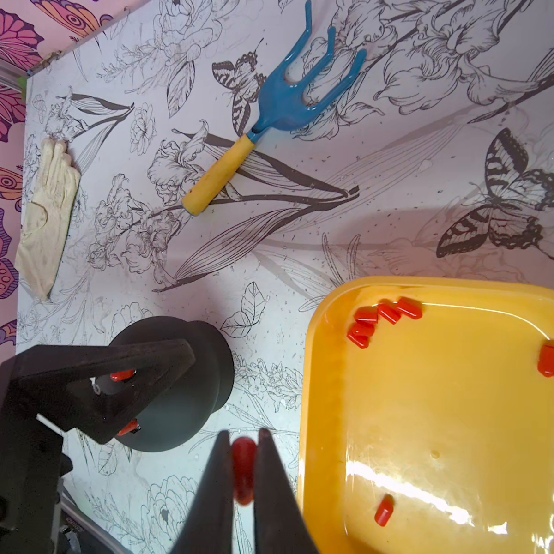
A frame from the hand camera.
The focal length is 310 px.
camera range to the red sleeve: 0.08 metres
